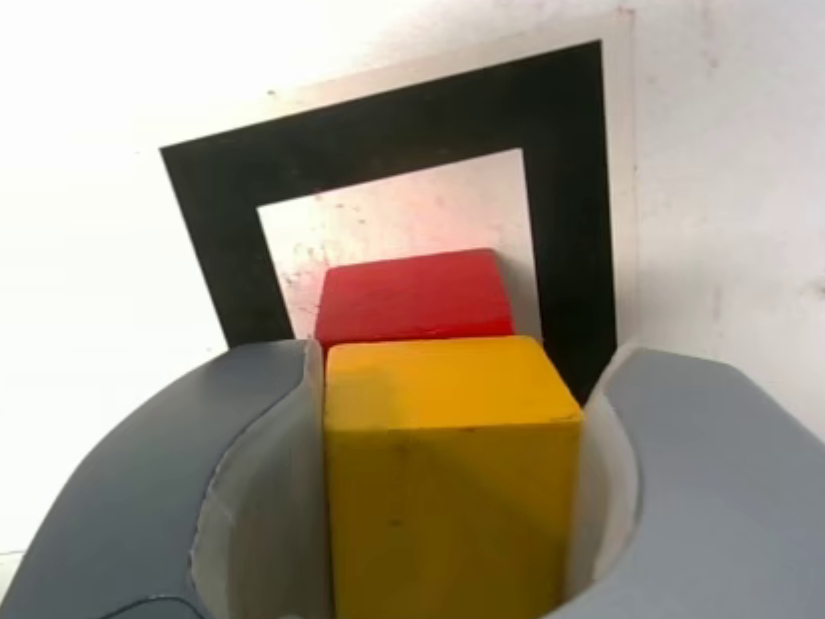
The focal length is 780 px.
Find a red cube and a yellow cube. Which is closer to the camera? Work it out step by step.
Red cube: pixel (412, 300), depth ≈ 16.5 cm
Yellow cube: pixel (448, 478), depth ≈ 11.1 cm
Compare the depths: 11.1 < 16.5
Closer: yellow cube
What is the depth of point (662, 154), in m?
0.170
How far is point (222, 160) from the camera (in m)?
0.178
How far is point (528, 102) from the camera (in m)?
0.167
